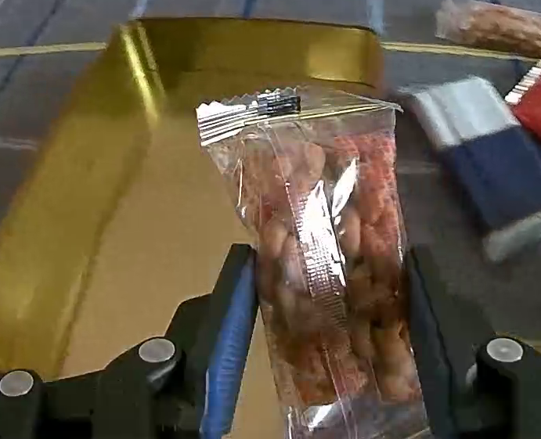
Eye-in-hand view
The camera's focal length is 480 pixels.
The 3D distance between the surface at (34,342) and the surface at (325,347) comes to nineteen centimetres.
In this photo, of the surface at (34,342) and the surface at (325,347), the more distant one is the surface at (34,342).
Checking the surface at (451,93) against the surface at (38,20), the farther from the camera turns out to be the surface at (38,20).
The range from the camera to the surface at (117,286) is twenty-five centimetres.
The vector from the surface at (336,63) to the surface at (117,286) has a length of nineteen centimetres.
